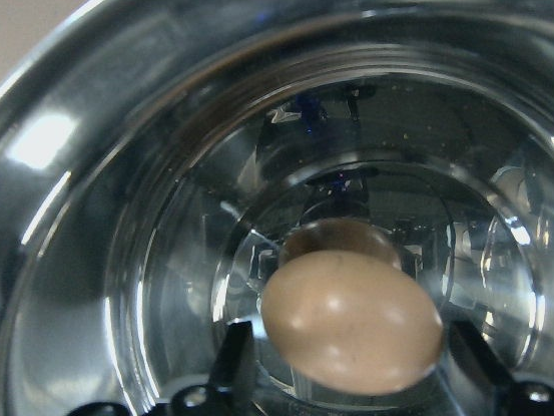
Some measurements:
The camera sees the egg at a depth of 133 mm.
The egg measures 57 mm across.
